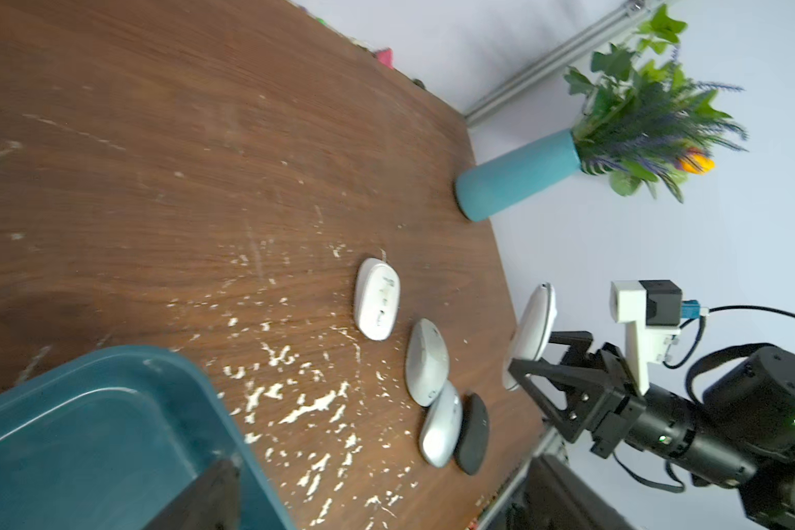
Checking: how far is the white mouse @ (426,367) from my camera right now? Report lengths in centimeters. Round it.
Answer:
44 centimeters
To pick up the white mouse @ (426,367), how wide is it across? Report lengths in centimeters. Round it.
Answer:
6 centimeters
